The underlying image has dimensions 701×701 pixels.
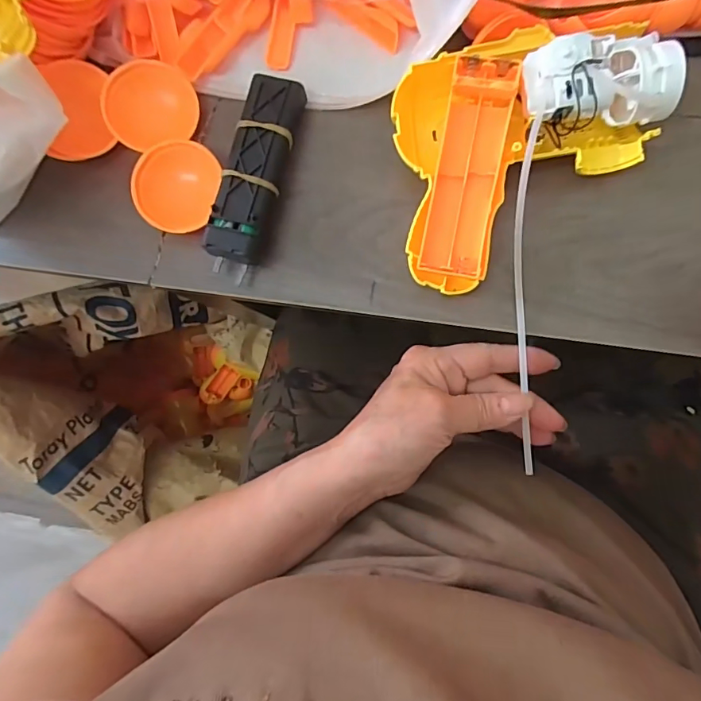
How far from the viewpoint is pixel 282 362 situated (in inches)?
16.65

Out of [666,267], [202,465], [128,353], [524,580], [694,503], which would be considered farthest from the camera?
[128,353]

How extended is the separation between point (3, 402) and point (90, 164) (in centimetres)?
32.0

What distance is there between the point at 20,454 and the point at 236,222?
410 millimetres

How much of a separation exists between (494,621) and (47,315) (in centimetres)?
49.1

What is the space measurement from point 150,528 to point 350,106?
288mm

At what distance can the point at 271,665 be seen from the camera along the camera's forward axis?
158 mm

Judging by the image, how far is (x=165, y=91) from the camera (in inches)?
11.24

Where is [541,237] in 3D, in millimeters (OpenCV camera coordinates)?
(107, -63, 259)

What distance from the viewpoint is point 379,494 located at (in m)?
0.262

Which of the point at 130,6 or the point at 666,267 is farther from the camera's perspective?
the point at 130,6

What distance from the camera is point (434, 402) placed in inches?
9.52

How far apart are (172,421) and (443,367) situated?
2.264 feet

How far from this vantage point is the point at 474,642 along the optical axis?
16.9cm

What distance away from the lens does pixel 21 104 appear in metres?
0.252

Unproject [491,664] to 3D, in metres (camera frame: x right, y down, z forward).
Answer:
(0.050, 0.110, 0.163)

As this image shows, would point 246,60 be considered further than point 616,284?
Yes

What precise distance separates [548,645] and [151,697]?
14.2 cm

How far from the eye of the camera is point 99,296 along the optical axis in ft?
1.621

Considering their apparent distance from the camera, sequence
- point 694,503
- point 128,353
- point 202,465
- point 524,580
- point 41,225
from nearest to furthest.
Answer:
point 524,580 < point 41,225 < point 694,503 < point 202,465 < point 128,353

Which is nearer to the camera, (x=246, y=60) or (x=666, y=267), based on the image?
(x=666, y=267)

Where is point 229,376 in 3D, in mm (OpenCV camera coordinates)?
(-204, 43, 780)

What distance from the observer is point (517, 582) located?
0.750 ft
